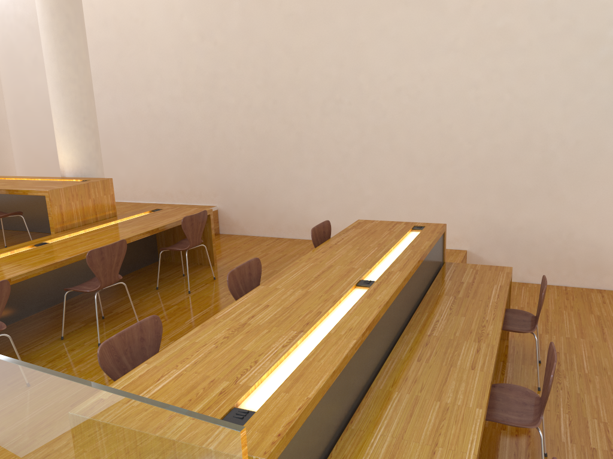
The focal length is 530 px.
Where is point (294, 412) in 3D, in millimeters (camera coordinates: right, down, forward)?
(-39, 610, 1766)

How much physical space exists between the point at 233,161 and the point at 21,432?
16.5 ft

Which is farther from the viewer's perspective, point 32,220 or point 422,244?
point 32,220

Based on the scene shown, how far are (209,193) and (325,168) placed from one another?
168 centimetres

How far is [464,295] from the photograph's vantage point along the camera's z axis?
3621 mm

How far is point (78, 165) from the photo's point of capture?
5.46 m

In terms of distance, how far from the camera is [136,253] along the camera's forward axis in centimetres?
552

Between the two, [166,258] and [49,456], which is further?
[166,258]

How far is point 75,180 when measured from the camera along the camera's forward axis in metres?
5.23

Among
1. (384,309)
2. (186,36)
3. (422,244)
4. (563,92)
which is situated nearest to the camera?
(384,309)

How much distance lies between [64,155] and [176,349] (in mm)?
3924

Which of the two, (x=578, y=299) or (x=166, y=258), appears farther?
(x=166, y=258)

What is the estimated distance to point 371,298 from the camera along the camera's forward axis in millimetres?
2768

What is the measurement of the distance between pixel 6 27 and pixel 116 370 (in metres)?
7.43

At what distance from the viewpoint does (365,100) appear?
5833mm

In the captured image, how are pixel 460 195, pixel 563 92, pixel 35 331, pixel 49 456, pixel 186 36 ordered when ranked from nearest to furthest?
pixel 49 456
pixel 35 331
pixel 563 92
pixel 460 195
pixel 186 36

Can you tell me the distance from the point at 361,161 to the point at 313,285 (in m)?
3.25

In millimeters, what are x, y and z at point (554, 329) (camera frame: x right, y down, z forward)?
(2075, 835, 4450)

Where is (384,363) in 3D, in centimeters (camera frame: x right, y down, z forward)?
(41, 70, 278)

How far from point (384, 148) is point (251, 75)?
1.84 m

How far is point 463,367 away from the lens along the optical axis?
265cm

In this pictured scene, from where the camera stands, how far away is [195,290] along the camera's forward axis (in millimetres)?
4844

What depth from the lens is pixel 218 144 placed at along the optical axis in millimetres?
6714
